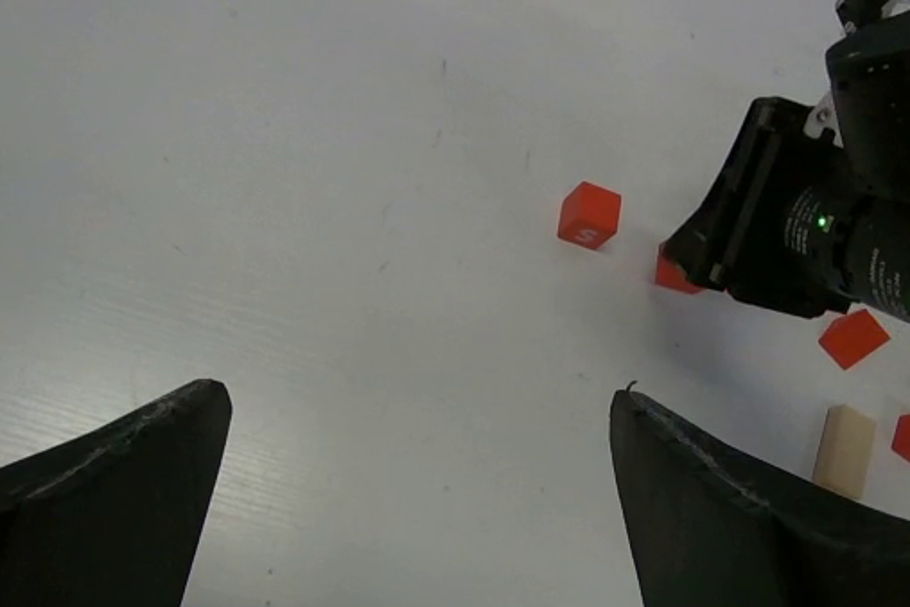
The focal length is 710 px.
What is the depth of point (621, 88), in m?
0.53
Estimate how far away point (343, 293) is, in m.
0.42
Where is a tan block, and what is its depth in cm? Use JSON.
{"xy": [848, 433], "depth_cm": 48.0}
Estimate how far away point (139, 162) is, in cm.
40.3
